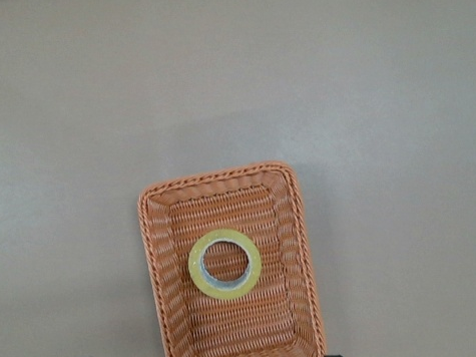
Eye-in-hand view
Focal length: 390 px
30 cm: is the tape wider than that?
No
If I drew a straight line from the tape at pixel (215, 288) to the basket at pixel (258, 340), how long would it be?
12.6 cm
